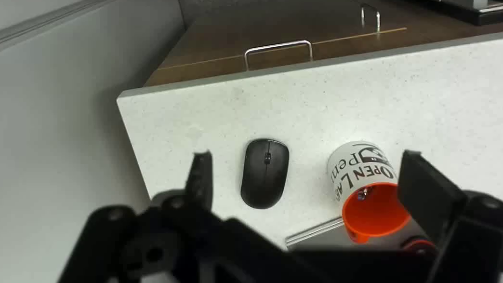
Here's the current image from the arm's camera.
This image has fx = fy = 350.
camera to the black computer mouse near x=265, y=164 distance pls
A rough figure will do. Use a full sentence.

From the viewpoint of this photo, the black computer mouse near x=265, y=164 is 49 centimetres away.

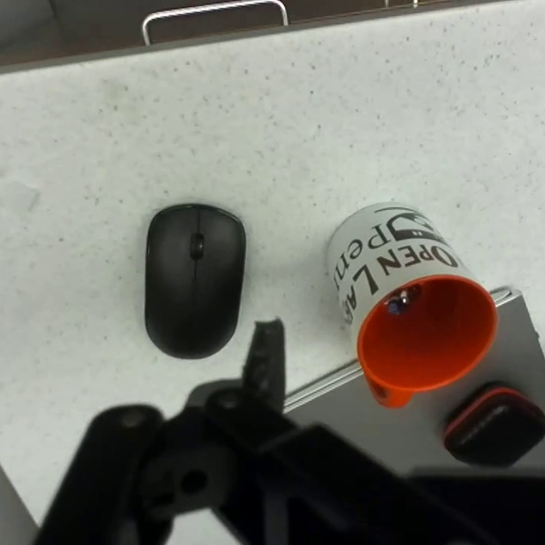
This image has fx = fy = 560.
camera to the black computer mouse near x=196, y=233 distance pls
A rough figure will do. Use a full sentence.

From the viewpoint of this photo, the black computer mouse near x=196, y=233 is 35 centimetres away.

